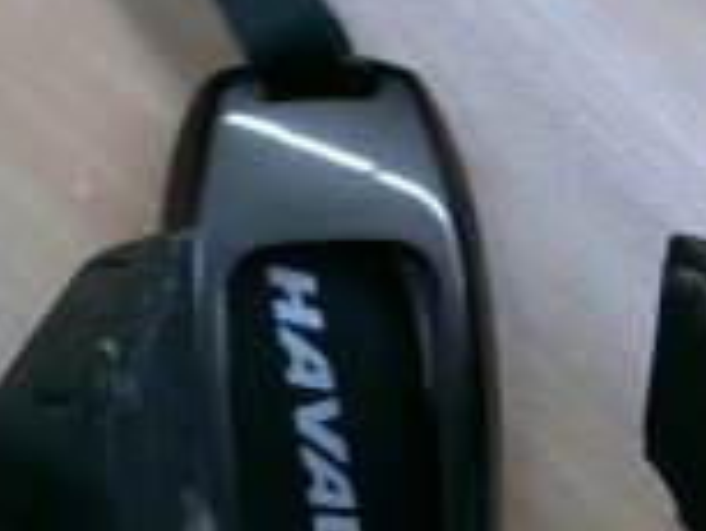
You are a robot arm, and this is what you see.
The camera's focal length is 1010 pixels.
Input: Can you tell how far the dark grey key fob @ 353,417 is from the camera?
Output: Depth: 0.118 metres.
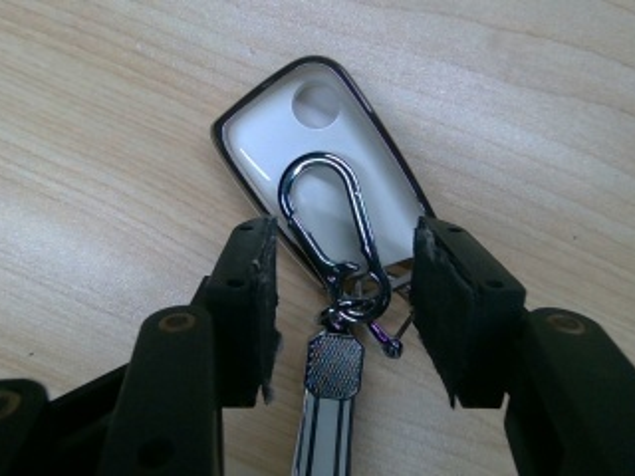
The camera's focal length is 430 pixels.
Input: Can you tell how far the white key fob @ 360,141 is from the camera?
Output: Depth: 0.113 metres.
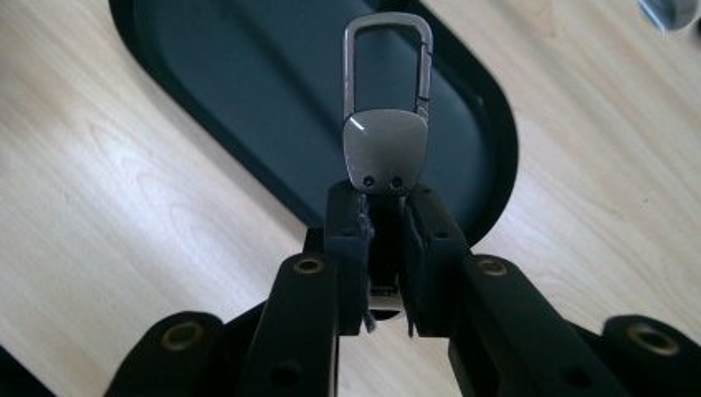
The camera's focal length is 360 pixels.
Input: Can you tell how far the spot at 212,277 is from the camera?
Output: Depth: 0.245 metres.
